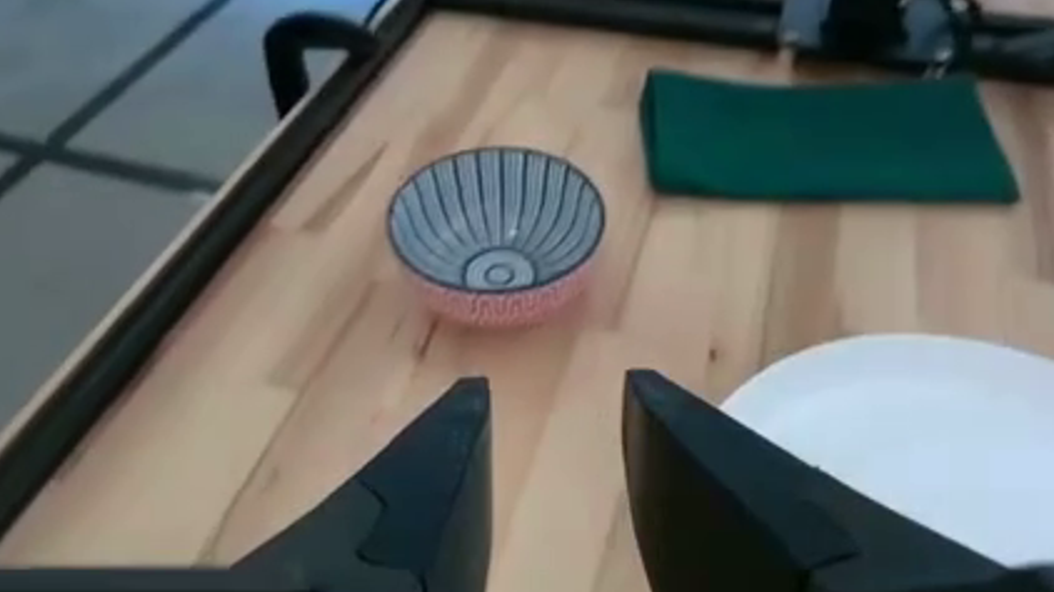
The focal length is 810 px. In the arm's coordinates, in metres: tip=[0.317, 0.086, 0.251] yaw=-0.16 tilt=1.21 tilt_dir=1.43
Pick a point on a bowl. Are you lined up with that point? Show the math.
Bowl: pixel (495, 218)
Where the gripper would land, going straight down: below the image
Offset right in the image ≈ -0.009 m
Offset up in the image ≈ 0.318 m
Image right, in the arm's axes = (cos(yaw), sin(yaw)) = (cos(-0.16), sin(-0.16)) = (0.987, -0.159)
Image up, in the arm's axes = (-sin(yaw), cos(yaw)) = (0.159, 0.987)
Move = offset right * image right + offset up * image up = -0.009 * (0.987, -0.159) + 0.318 * (0.159, 0.987) = (0.042, 0.315) m
New position = tip + move = (0.317, 0.086) + (0.042, 0.315) = (0.359, 0.401) m
Distance to move = sqrt(0.042^2 + 0.315^2) = 0.318 m
Lined up (within 0.02 m)? 0.318 >= 0.02, so no
